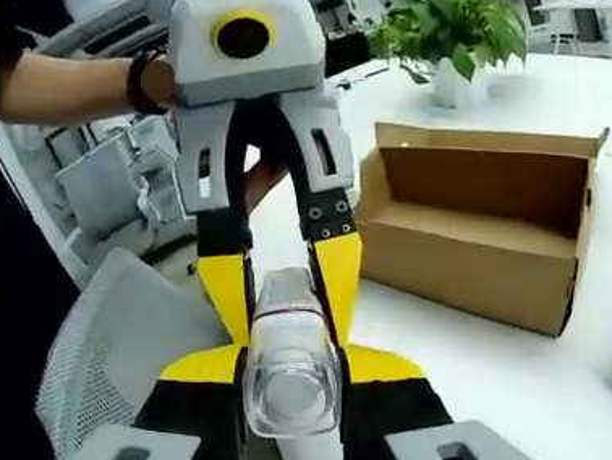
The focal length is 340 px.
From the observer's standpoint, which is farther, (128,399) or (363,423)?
(128,399)

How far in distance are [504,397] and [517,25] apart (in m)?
0.72

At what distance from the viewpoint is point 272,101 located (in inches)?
6.36

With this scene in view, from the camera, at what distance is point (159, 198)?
2338 millimetres

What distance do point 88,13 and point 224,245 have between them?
2.71 metres

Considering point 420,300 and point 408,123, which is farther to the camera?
point 408,123

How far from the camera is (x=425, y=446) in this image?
0.06 meters

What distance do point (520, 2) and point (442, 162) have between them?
18.747ft

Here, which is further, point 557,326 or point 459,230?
point 459,230

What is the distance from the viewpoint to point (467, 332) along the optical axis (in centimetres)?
27.0

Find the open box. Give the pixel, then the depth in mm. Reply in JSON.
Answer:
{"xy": [484, 221], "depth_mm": 373}

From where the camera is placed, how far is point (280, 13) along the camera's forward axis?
11.5cm

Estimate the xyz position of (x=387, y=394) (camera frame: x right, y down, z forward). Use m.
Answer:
(0.021, 0.042, 0.077)

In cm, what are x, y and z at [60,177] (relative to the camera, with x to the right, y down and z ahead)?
(-166.3, -32.1, 186.3)

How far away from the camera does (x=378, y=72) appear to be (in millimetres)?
1412

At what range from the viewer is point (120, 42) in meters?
2.71

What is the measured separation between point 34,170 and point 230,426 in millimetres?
2677

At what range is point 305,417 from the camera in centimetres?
8.6
